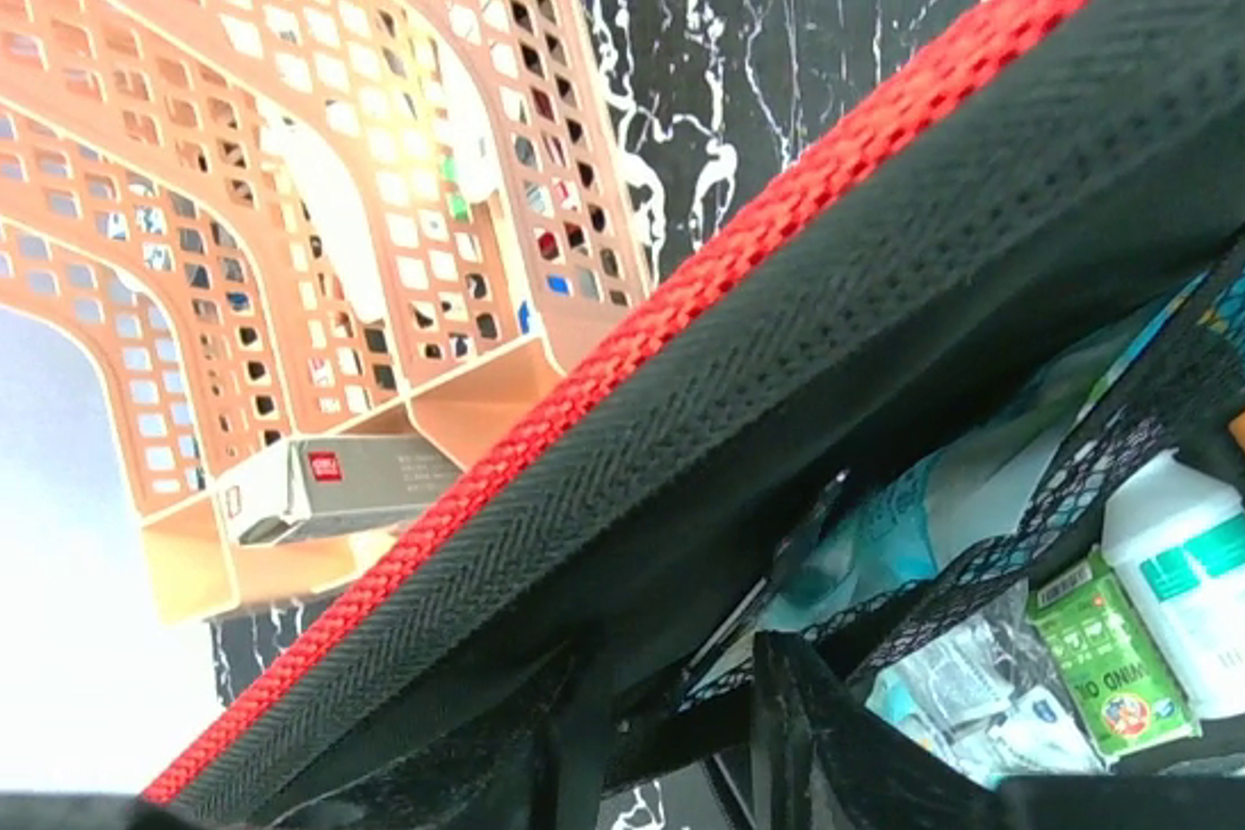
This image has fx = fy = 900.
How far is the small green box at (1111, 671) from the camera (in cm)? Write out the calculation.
Physical size ~ 6.4 cm
Opposite edges: (1060, 578), (1152, 744)
Apparent size = sqrt((1152 - 1060)**2 + (744 - 578)**2) = 190 px
Distance = focal length * physical size / apparent size = 900 * 6.4 / 190 = 30.3 cm
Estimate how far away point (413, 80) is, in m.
0.441
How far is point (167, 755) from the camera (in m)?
0.644
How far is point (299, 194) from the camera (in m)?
0.463
